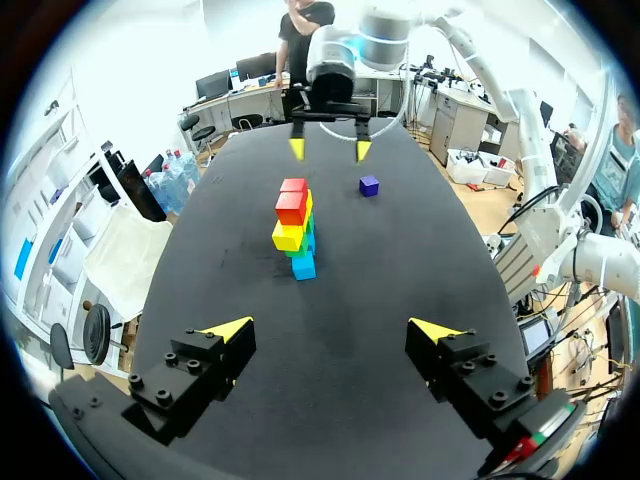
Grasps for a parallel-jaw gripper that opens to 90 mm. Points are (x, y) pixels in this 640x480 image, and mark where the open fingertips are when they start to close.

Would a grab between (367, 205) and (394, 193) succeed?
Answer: No

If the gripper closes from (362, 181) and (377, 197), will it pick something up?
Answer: Yes

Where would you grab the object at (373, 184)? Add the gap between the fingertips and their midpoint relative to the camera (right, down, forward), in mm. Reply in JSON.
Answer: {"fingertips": [[357, 182], [376, 199]], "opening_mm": 67, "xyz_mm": [78, -113, 426]}

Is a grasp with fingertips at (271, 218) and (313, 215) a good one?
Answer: Yes

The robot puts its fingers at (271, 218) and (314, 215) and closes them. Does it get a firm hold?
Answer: Yes

